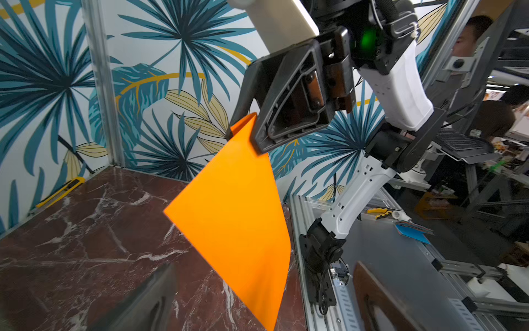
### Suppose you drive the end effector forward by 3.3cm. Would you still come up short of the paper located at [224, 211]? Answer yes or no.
No.

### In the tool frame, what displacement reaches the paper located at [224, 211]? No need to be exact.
The gripper should go 0.02m left, 0.02m up and 0.02m forward.

